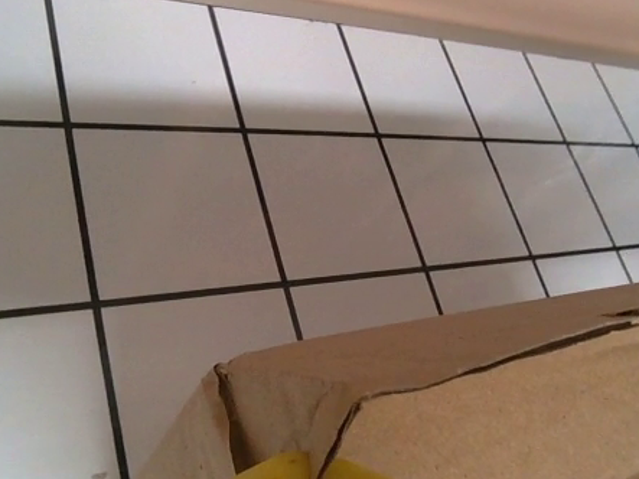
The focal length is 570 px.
Q1. I need to know if point x=472, y=150 is closer than 30 inches to the camera. (Y/N)
A1. Y

Q2. What depth does the camera see point x=331, y=280 at? A rough figure will do.
A2. Approximately 13 inches

Q3. What's the distance to point x=447, y=196 from the camera position? A rough figure will do.
A3. Approximately 16 inches

Q4. Which sits in front relative to the camera, point x=144, y=142 or point x=433, y=160?
A4. Point x=144, y=142

Q5. What is the direct line distance between point x=444, y=244 and point x=299, y=201? A rough figure will do.
A5. Approximately 4 inches

Q6. What distance is point x=299, y=201 from the camera at? A rough figure will do.
A6. Approximately 13 inches

Q7. what depth is point x=444, y=244 at
A rough figure will do.
A7. Approximately 15 inches

